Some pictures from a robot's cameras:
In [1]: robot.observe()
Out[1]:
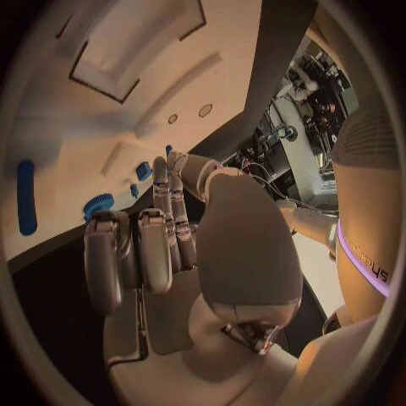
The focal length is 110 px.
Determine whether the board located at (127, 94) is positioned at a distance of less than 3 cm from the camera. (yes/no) No.
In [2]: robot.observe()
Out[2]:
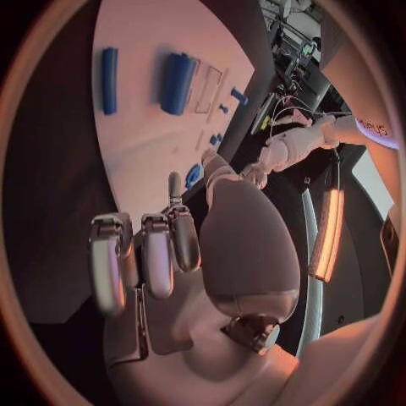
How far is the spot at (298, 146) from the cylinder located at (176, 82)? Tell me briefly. Best guess: 45.8 cm.
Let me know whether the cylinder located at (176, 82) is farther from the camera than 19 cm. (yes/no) No.
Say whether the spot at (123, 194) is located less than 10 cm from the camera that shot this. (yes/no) No.
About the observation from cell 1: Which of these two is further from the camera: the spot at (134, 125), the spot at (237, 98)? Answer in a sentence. The spot at (237, 98) lies farther out.
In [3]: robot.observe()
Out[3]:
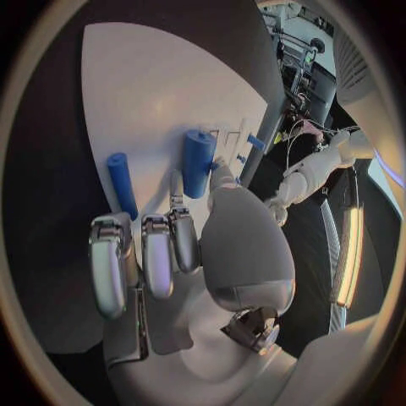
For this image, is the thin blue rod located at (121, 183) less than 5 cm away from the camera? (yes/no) No.
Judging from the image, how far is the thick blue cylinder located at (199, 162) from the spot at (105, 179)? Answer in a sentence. I'd say 8.7 cm.
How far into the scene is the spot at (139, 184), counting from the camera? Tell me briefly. Looks like 9.9 cm.
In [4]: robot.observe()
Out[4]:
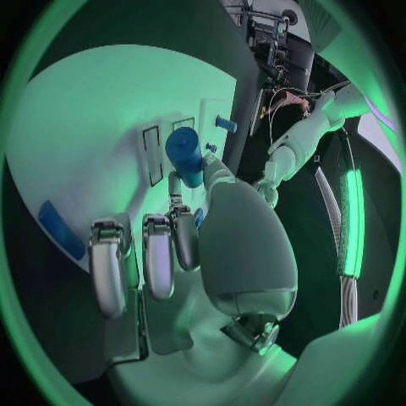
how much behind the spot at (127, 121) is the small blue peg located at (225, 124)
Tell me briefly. 12.1 cm.
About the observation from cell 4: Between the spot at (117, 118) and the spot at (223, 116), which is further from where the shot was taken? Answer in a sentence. The more distant is the spot at (223, 116).
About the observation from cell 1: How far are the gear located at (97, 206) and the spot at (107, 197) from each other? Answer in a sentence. My estimate is 2.2 cm.
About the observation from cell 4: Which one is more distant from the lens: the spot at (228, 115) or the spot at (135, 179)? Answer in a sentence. It would be the spot at (228, 115).
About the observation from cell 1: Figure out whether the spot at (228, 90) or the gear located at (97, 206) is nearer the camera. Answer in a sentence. That would be the spot at (228, 90).
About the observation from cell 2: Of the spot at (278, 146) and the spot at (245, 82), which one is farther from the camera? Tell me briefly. Farther: the spot at (278, 146)
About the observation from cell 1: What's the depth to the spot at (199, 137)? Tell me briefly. Estimated at 22.4 cm.
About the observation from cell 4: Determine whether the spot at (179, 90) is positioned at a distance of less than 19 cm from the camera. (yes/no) Yes.
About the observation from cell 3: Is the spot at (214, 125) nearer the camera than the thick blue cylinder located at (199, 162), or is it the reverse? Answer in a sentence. The thick blue cylinder located at (199, 162) is the nearer one.
